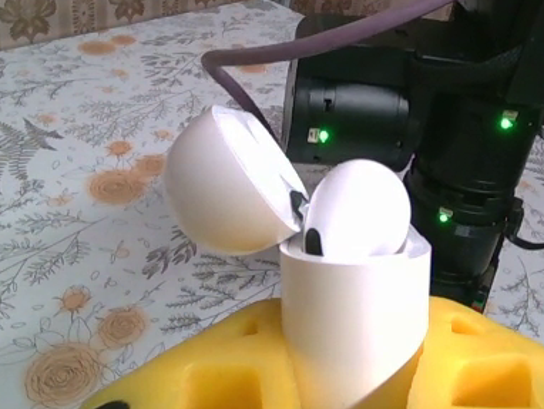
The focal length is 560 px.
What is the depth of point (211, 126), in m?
0.071
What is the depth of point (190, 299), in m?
0.375
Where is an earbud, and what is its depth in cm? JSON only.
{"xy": [358, 215], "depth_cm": 7.6}
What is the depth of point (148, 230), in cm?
42.2
